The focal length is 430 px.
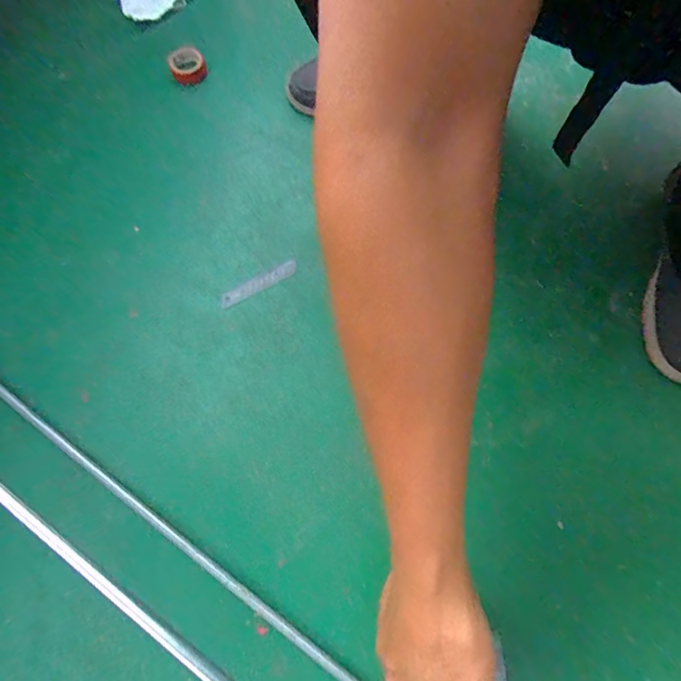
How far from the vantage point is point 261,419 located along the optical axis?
489 mm

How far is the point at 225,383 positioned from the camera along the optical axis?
498 mm

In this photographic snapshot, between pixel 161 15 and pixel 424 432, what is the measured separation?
2.488ft

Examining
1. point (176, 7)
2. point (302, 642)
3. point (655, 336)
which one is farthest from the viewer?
point (176, 7)

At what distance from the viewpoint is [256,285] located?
0.505 metres

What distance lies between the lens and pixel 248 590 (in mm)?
394

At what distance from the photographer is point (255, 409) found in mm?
494

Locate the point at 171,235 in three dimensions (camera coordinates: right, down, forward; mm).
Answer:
(-195, -122, 498)

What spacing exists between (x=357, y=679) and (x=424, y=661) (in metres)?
0.161

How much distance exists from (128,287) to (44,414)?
158 mm

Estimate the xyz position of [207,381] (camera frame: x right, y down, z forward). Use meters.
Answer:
(-0.153, 0.047, 0.494)

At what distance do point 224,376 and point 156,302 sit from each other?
0.378ft

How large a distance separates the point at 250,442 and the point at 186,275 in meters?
0.205

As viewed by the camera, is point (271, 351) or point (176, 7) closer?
point (271, 351)

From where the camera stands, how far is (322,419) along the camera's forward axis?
0.492 m

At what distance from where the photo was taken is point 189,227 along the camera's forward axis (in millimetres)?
507

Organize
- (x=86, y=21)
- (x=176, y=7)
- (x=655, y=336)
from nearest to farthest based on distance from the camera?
(x=655, y=336)
(x=86, y=21)
(x=176, y=7)

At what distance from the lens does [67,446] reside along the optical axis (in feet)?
1.437

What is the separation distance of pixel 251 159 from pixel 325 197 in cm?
43.6

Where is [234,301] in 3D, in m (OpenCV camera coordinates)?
(-0.123, -0.046, 0.502)

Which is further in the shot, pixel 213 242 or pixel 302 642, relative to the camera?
pixel 213 242

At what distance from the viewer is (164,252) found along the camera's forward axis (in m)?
0.493
